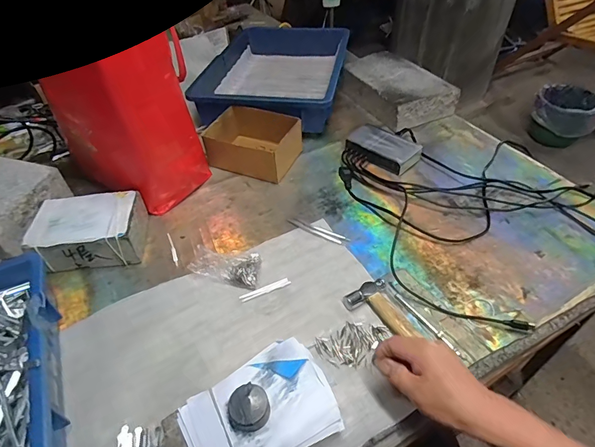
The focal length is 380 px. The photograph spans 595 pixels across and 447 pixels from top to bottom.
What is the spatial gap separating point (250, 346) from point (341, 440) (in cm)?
14.6

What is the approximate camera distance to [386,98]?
74.6 centimetres

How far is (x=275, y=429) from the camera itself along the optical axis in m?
0.362

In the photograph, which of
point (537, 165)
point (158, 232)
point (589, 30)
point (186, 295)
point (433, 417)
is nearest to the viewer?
point (433, 417)

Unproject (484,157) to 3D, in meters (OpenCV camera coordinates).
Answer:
(0.348, -0.123, 0.704)

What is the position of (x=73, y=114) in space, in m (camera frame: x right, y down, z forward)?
(-0.309, -0.150, 0.520)

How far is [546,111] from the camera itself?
143.5cm

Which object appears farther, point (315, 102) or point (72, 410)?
point (315, 102)

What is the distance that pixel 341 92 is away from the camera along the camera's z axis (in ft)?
2.837

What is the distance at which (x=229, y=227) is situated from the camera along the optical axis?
1.952 feet

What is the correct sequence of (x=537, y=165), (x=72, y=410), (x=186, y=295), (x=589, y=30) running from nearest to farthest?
1. (x=72, y=410)
2. (x=186, y=295)
3. (x=537, y=165)
4. (x=589, y=30)

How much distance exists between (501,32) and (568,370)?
1207 mm

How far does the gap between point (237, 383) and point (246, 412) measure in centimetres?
4.4

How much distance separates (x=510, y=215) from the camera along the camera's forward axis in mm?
590

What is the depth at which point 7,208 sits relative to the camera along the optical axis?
1.749ft

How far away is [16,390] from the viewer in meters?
0.381

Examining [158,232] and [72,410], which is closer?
[72,410]

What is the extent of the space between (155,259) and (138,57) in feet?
0.911

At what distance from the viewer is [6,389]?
37.4 cm

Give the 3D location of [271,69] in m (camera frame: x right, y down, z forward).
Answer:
(-0.063, -0.381, 0.934)

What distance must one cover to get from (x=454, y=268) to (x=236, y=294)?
12.02 inches

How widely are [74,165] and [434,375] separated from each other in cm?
67.0

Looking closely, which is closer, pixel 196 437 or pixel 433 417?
pixel 433 417
